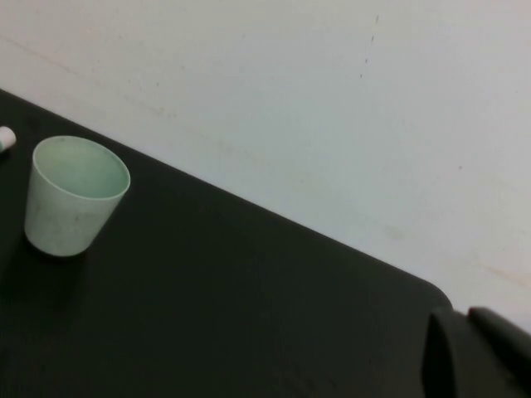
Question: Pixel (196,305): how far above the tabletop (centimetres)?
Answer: Measured up from the tabletop, pixel (196,305) is at 0.0 cm.

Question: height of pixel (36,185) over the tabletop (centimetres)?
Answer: Measured up from the tabletop, pixel (36,185) is at 7.2 cm.

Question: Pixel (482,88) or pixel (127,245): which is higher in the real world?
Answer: The one that's higher is pixel (482,88).

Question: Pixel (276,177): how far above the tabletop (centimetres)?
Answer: Relative to the tabletop, the height of pixel (276,177) is 4.9 cm.

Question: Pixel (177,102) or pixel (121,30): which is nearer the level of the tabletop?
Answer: Of pixel (177,102) and pixel (121,30), pixel (177,102) is lower.

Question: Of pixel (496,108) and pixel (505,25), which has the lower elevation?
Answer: The one that's lower is pixel (496,108).

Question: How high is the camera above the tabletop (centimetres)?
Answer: The camera is 35.6 cm above the tabletop.

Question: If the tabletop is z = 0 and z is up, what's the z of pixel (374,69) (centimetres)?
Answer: Measured up from the tabletop, pixel (374,69) is at 22.6 cm.

